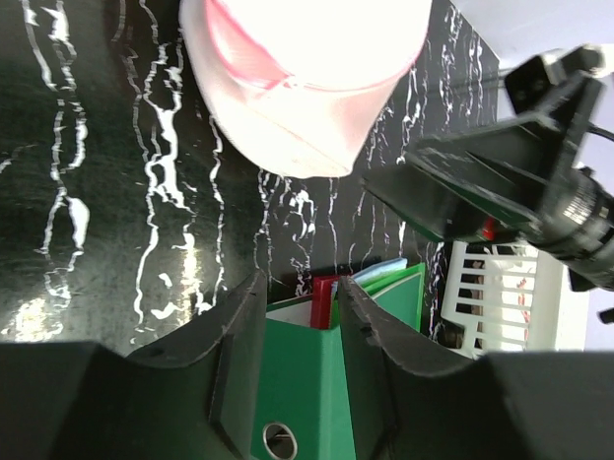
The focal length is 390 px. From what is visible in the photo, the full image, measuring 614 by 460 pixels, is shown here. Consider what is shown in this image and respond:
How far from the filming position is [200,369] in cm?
6.4

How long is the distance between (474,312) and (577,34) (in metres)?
0.534

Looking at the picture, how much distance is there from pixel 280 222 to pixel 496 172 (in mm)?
170

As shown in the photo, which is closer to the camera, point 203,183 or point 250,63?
point 250,63

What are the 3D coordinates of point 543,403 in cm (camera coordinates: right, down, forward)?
(1.9, 1.4, 3.1)

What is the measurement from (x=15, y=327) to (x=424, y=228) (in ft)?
0.843

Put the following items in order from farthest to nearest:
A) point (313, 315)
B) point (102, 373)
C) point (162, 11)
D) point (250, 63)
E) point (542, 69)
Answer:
point (313, 315) > point (542, 69) > point (162, 11) > point (250, 63) > point (102, 373)

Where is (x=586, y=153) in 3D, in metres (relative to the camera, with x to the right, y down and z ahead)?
(0.547, -0.150, 0.742)

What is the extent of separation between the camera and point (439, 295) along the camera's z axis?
0.582 m

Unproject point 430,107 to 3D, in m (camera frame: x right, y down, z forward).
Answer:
(0.172, -0.170, 0.534)

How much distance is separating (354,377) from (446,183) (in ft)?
0.462

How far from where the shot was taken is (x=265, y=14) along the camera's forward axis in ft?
0.640

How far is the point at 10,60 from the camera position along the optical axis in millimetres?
183

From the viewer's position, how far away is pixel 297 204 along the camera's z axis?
1.112 feet

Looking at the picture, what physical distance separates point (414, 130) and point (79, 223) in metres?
0.414

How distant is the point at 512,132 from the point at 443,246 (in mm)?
391

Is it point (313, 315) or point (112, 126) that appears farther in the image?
point (313, 315)

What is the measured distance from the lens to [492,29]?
65.4 centimetres

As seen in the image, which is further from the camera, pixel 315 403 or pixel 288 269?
pixel 288 269

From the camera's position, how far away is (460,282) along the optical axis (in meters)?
0.562

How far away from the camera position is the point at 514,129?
0.709ft

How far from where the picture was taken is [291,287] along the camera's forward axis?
0.338 metres

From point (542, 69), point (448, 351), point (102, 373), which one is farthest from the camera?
point (542, 69)
